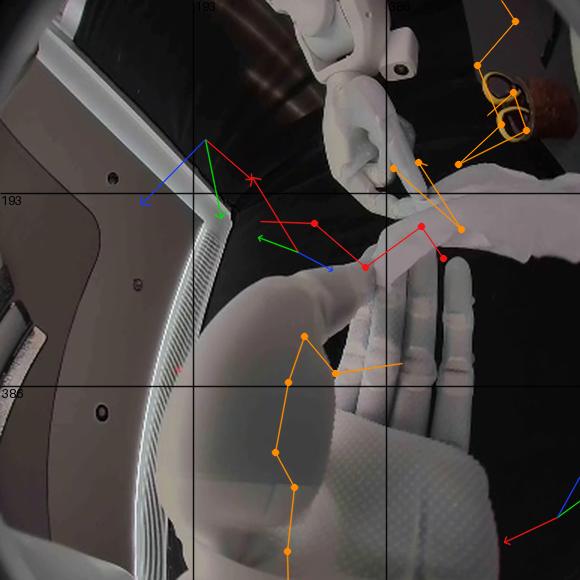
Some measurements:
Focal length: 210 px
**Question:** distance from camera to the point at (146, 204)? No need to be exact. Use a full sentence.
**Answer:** Relative to the camera, the point at (146, 204) sits at a depth of 102 cm.

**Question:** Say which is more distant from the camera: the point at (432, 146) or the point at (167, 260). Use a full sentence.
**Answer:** Between the point at (432, 146) and the point at (167, 260), the more distant from the lens is the point at (167, 260).

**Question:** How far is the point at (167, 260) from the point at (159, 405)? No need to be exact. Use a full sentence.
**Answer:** The vector from the point at (167, 260) to the point at (159, 405) has a length of 67 cm.

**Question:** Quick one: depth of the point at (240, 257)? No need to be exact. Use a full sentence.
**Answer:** The point at (240, 257) appears at a camera distance of 122 cm.

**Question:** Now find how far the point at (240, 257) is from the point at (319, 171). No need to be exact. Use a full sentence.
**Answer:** As the crow flies, the point at (319, 171) to the point at (240, 257) is 60 cm.

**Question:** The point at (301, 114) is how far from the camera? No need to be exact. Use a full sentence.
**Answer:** The camera is separated from the point at (301, 114) by 93 cm.

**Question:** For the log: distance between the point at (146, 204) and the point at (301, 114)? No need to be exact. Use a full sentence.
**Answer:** Between the point at (146, 204) and the point at (301, 114), the distance is 95 cm.

